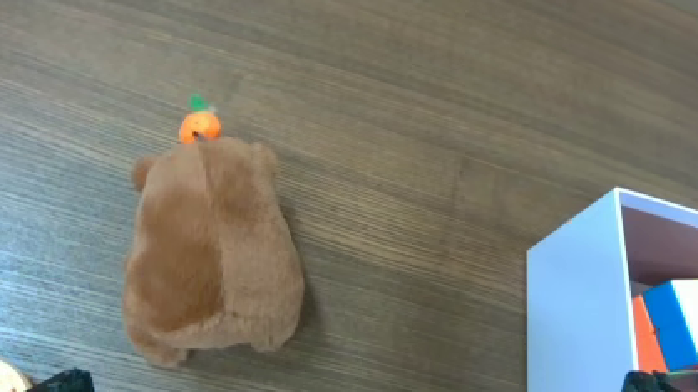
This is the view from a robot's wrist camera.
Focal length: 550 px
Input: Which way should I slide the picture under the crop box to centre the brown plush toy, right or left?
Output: Right
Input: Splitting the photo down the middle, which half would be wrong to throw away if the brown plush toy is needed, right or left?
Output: Left
